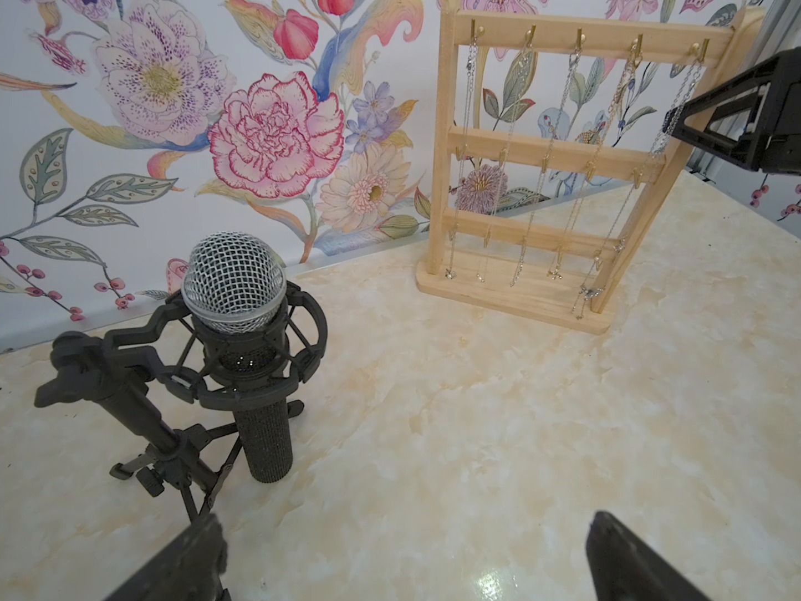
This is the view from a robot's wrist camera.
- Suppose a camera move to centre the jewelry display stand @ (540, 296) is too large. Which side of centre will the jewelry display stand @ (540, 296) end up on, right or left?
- left
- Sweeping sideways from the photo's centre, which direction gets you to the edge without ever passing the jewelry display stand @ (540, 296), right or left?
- left
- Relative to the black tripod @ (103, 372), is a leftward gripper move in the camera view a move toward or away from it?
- toward
